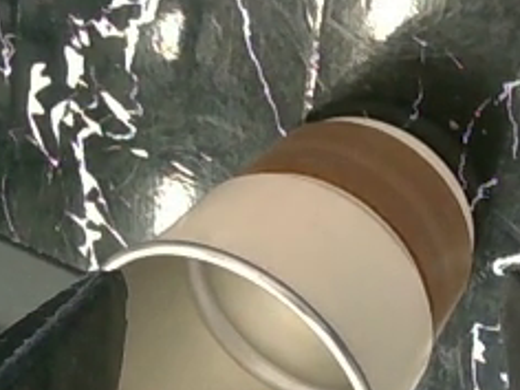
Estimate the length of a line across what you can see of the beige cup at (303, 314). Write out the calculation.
True size ≈ 6.8 cm
Edge pixels: (150, 243), (421, 369)
Size in the image = √((421 − 150)² + (369 − 243)²) = 299 px
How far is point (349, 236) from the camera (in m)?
0.193
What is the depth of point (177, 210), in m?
0.294
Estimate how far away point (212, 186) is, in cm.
28.1
